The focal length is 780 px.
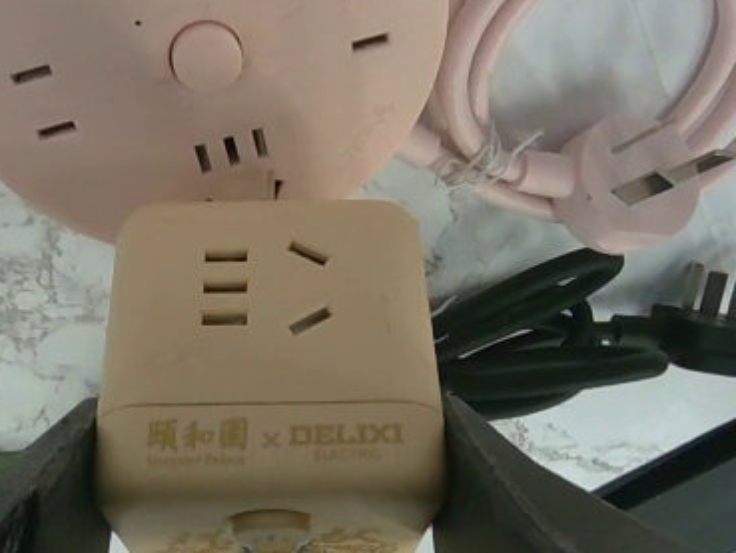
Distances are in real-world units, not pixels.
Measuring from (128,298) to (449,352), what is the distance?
136 millimetres

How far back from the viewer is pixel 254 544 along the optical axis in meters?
0.132

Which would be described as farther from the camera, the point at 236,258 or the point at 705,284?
the point at 705,284

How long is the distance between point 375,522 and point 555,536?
0.168 ft

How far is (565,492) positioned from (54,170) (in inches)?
4.67

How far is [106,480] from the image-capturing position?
0.112 m

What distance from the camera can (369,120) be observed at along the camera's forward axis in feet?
0.573

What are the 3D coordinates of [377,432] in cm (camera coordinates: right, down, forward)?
(0.1, 2.4, 12.0)

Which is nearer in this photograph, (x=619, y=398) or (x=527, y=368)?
(x=527, y=368)

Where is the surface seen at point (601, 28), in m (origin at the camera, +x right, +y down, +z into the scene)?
(0.060, -0.064, 0.212)

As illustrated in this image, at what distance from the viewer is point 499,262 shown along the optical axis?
0.856 ft

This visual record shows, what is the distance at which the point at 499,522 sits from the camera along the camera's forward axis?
0.093 m

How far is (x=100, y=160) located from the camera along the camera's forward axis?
160 millimetres

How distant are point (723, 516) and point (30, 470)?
0.439 meters

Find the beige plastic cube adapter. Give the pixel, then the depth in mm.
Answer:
(272, 350), 125 mm

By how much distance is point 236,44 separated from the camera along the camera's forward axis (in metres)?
0.152

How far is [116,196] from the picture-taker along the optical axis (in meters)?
0.167

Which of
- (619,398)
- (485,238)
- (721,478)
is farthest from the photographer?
(721,478)

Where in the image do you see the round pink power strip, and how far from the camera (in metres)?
(190, 16), 0.146 metres
